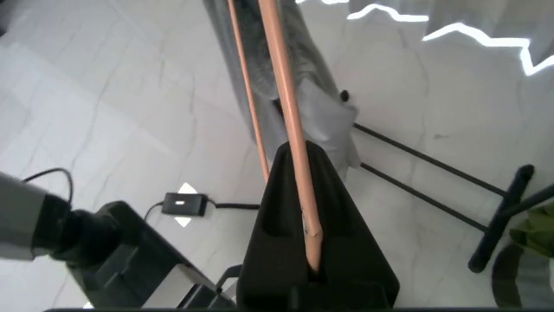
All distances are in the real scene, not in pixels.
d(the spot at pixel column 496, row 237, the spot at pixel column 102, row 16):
2912 millimetres.
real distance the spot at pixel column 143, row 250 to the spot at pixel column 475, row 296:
971 millimetres.
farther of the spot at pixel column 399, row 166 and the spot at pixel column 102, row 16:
The spot at pixel column 102, row 16.
